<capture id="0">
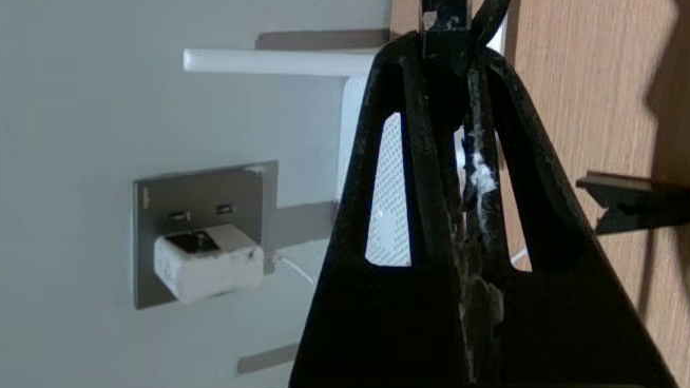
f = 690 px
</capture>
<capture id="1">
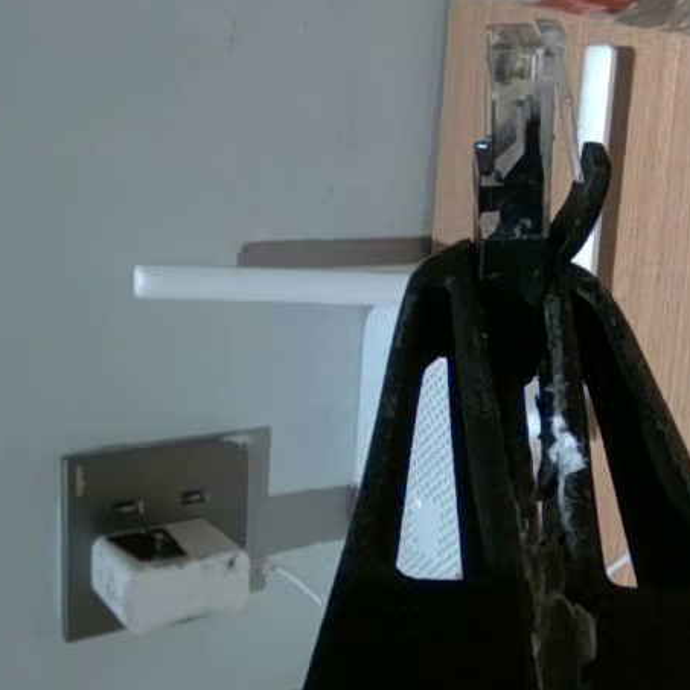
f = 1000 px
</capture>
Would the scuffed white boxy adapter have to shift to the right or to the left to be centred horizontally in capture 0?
right
